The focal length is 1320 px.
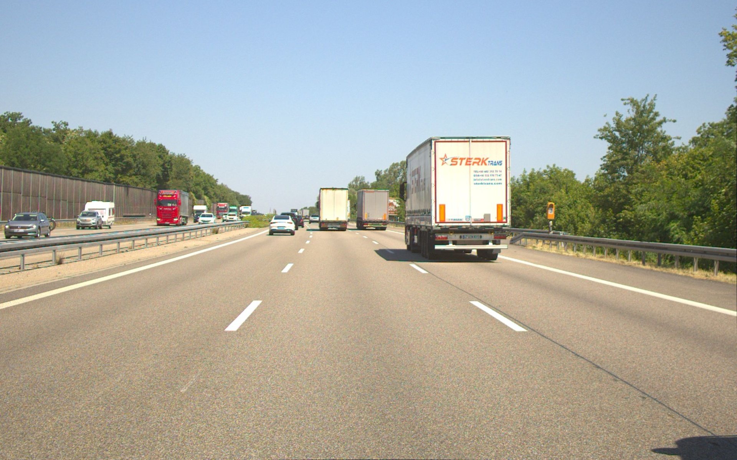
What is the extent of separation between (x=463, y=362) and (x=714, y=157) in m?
42.5

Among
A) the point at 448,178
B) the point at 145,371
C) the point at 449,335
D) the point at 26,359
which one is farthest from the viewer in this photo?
the point at 448,178

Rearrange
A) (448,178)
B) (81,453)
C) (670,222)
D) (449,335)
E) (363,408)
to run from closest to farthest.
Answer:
(81,453) → (363,408) → (449,335) → (448,178) → (670,222)

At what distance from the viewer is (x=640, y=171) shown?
2430 inches

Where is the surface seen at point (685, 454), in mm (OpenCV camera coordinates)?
(2047, 1457, 8418)

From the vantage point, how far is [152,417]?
9.78 metres

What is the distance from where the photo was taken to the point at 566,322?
18420mm

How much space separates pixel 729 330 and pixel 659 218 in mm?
34826

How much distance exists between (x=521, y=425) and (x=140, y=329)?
336 inches

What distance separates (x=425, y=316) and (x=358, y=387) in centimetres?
827

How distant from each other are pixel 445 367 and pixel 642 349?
122 inches

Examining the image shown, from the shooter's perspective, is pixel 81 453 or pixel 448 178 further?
pixel 448 178

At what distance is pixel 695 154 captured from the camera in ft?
204

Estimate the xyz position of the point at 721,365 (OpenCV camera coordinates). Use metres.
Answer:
(3.61, 1.42, 13.36)

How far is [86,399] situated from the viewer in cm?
1067

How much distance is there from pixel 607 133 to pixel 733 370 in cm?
5114

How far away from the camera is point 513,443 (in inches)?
341

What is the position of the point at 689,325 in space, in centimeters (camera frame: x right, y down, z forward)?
(449, 139, 1826)

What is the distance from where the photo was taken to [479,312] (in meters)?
20.1

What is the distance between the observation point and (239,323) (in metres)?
17.6

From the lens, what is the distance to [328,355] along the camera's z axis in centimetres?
1398

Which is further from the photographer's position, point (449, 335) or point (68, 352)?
point (449, 335)

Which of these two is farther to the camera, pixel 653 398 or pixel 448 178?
pixel 448 178
